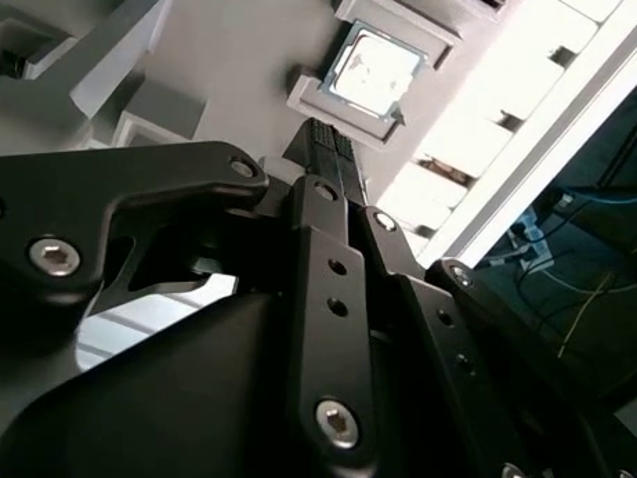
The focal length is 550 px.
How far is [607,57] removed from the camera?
0.267 metres

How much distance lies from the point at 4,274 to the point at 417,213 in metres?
0.276

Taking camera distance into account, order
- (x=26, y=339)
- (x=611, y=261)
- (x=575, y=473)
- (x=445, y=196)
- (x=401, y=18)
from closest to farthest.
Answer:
(x=26, y=339)
(x=575, y=473)
(x=401, y=18)
(x=445, y=196)
(x=611, y=261)

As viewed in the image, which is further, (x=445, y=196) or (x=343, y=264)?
(x=445, y=196)

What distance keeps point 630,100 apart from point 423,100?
1.090 meters

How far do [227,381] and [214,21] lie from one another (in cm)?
21.3

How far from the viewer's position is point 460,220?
1.070 ft

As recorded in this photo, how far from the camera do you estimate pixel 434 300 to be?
0.104 meters

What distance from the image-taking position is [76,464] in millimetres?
54

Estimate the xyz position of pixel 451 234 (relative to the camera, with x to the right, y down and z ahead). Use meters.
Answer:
(0.079, -0.003, 0.332)

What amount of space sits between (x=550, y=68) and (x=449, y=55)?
6.1cm

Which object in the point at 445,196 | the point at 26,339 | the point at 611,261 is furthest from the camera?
the point at 611,261

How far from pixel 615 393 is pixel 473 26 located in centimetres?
176.8

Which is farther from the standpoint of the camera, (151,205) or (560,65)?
(560,65)

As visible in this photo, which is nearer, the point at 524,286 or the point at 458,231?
the point at 458,231

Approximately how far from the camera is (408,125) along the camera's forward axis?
27.9 cm

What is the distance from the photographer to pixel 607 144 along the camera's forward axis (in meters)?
1.218

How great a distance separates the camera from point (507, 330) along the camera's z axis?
0.113 m

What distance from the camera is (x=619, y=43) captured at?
263mm

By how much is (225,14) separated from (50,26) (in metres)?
0.085

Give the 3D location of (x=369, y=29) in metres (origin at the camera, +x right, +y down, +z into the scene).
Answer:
(0.023, -0.093, 0.238)

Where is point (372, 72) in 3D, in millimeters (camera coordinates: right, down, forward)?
(25, -77, 249)

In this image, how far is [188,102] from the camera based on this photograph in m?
0.264
